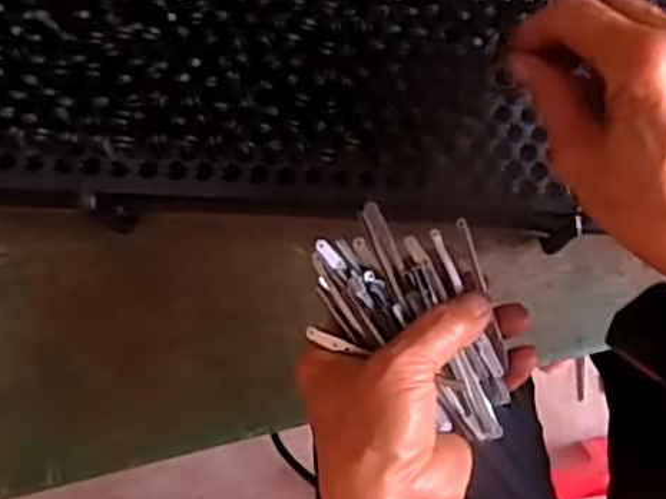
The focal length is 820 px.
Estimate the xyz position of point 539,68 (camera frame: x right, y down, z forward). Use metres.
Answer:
(0.081, -0.070, 0.316)

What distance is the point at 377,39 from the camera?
0.371m

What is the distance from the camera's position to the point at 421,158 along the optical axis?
1.214ft

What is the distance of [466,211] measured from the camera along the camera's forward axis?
374mm

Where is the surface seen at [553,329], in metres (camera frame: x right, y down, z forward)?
(0.118, 0.042, 0.425)

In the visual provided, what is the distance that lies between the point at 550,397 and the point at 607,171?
761 millimetres

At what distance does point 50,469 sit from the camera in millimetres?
426

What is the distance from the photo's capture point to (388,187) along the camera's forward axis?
14.74 inches

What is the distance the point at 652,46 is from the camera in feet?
0.873

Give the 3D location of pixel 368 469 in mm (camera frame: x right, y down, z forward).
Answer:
(14, 79, 292)

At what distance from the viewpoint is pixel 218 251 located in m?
0.444

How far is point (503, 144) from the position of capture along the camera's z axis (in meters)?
0.371

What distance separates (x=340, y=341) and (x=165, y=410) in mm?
132

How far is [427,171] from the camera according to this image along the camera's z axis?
14.60 inches

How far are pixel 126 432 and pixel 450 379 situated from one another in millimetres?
180

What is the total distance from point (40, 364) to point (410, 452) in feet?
0.738
